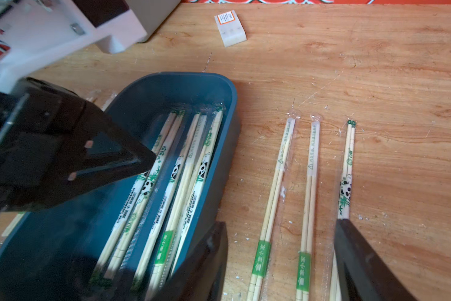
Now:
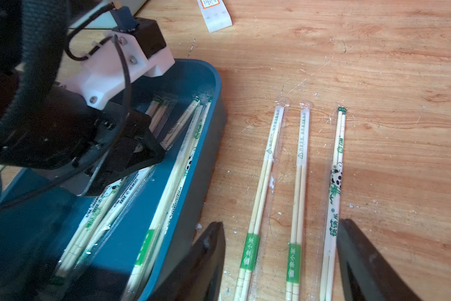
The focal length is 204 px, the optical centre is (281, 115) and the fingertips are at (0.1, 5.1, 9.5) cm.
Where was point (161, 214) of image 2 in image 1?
[177, 216]
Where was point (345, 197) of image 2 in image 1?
[354, 209]
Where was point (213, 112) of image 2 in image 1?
[229, 123]
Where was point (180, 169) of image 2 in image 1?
[191, 174]
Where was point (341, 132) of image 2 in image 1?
[350, 144]
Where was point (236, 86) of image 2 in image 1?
[249, 98]
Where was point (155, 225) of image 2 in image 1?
[172, 226]
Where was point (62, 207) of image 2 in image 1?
[85, 207]
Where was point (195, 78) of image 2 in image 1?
[210, 90]
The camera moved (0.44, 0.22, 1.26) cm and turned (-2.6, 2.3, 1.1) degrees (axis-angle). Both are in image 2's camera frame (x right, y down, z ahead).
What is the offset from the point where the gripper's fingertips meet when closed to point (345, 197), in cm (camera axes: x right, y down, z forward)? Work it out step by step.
In image 1: (354, 209)
Lens distortion: small
Corrected for the turn = (354, 209) rotated by (2.6, -2.3, -1.1) degrees = (345, 196)
Disparity in y = 196 - 197 = -1 px, too small to triangulate
Depth ≈ 21.7 cm
Right of the camera ≈ 6.9 cm
Down from the camera ≈ 8.2 cm
Offset = (right, down, depth) - fingertips = (6.9, 8.2, 21.7) - (0.1, 5.1, 9.5) = (6.8, 3.1, 12.2) cm
Between the fingers? no
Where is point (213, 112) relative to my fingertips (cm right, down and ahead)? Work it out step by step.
In image 1: (229, 123)
Lens distortion: small
Corrected for the turn = (229, 123) rotated by (2.6, -2.3, -1.1) degrees = (220, 115)
Disparity in x = 220 - 213 = 7 px, too small to triangulate
Depth ≈ 21.2 cm
Right of the camera = (x - centre x) * depth / focal length = (213 - 281) * 21.2 / 204 = -7.1 cm
Down from the camera = (y - centre y) * depth / focal length = (112 - 115) * 21.2 / 204 = -0.3 cm
Offset = (right, down, depth) - fingertips = (-7.1, -0.3, 21.2) - (0.1, 5.1, 9.5) = (-7.2, -5.4, 11.7) cm
Between the fingers? no
